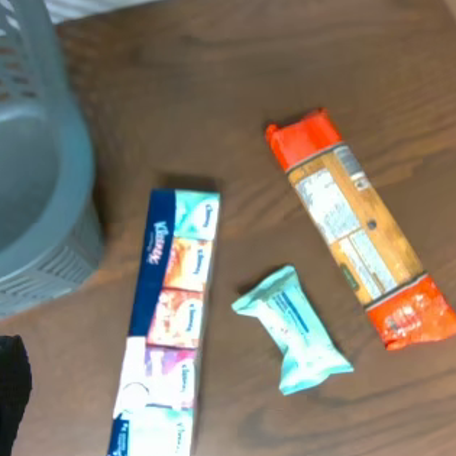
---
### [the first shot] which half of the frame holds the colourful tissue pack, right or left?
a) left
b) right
a

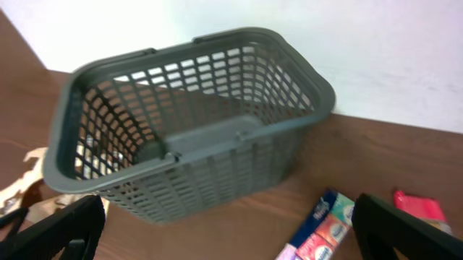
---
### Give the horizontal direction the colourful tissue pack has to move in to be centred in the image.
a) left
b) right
a

